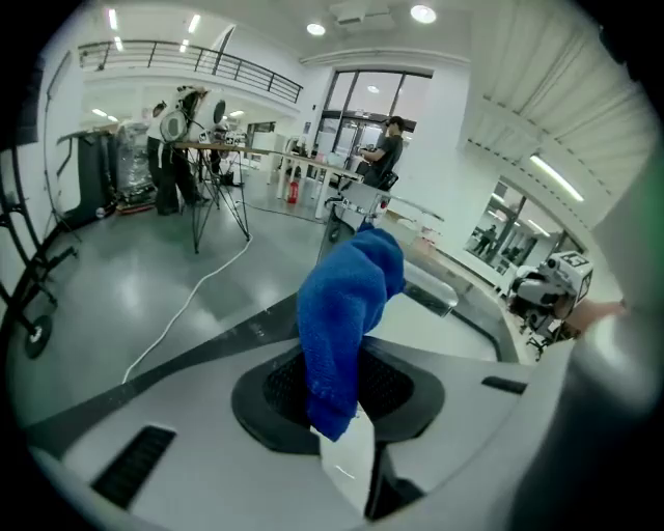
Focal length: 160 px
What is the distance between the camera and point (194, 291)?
Around 73.7 centimetres.
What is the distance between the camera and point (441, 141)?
Around 282.2 centimetres.
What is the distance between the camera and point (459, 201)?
Around 311.6 centimetres.
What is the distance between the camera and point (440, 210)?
Around 343.1 centimetres.
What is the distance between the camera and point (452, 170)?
Around 294.9 centimetres.
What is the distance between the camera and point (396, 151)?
Around 149.6 centimetres.
